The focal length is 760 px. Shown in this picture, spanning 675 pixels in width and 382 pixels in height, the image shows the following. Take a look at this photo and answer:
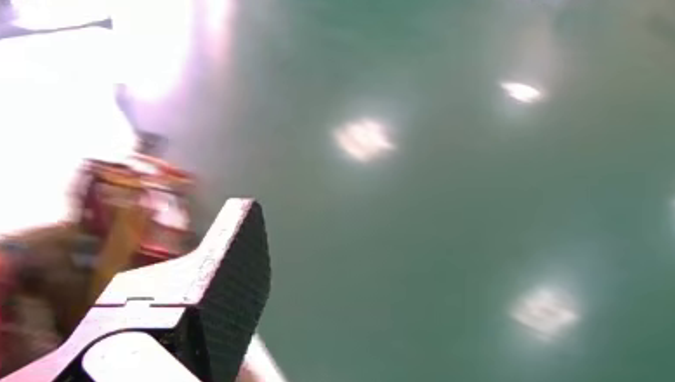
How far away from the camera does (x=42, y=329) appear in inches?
16.83

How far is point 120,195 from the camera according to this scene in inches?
18.23

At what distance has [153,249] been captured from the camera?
44.7 cm

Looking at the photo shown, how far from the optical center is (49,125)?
3.134ft

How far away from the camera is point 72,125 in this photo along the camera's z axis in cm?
96.0

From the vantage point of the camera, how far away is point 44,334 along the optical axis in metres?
0.43

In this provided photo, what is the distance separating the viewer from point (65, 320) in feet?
1.49
